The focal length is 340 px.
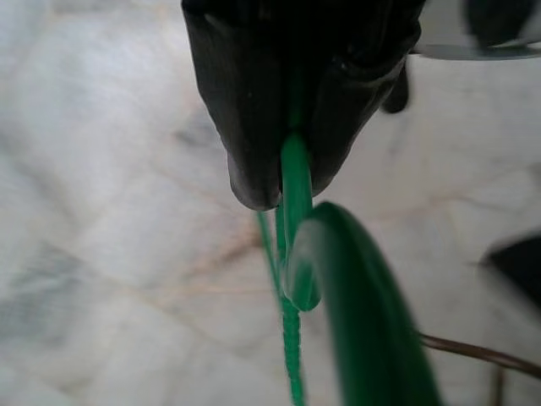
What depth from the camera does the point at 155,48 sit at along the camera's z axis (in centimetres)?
61.0

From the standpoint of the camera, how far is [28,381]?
772 mm

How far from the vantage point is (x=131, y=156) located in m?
0.64

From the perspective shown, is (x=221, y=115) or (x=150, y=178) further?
(x=150, y=178)

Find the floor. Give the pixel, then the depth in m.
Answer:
(102,211), 0.654 m

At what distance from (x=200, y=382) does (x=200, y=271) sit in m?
0.27

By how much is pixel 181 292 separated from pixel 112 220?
0.651 ft

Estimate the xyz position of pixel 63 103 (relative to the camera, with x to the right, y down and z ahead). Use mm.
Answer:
(-384, -190, 618)

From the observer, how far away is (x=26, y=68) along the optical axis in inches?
23.81

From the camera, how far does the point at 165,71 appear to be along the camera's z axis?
0.62 metres

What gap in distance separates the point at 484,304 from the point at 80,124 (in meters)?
0.99

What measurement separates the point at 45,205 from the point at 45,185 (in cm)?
3.8

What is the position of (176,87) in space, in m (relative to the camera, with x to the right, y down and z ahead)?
(-0.176, -0.221, 0.624)

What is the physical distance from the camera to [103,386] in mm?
769

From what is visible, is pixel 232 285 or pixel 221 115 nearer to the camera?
pixel 221 115

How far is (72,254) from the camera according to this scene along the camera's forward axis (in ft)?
2.18

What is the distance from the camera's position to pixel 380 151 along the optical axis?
0.67 m
